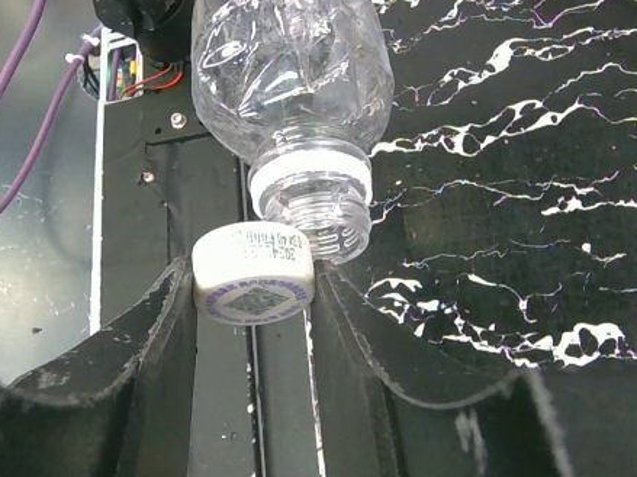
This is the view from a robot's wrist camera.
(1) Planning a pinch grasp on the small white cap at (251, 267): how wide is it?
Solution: Roughly 2.7 centimeters.
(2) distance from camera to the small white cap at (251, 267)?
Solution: Looks like 12.5 centimeters.
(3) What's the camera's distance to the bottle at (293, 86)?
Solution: It's 15.6 centimeters away.
